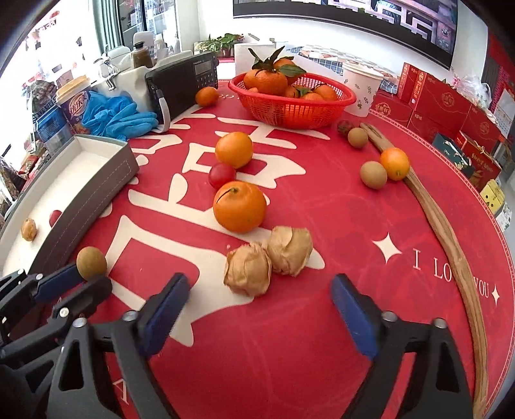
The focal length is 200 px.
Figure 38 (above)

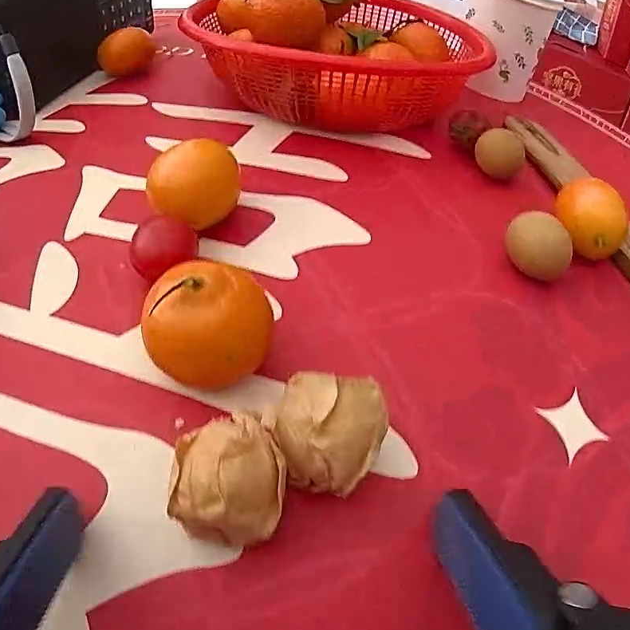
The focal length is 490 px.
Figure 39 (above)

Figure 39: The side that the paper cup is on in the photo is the right.
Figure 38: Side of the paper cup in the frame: right.
